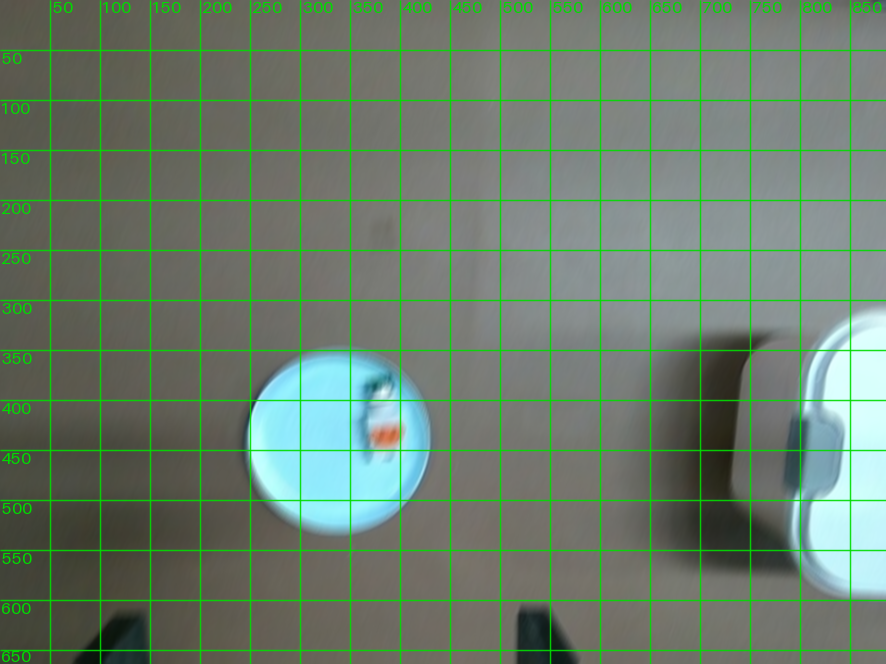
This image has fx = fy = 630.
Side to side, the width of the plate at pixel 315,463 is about 18.7 cm.
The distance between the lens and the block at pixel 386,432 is 61.9 cm.
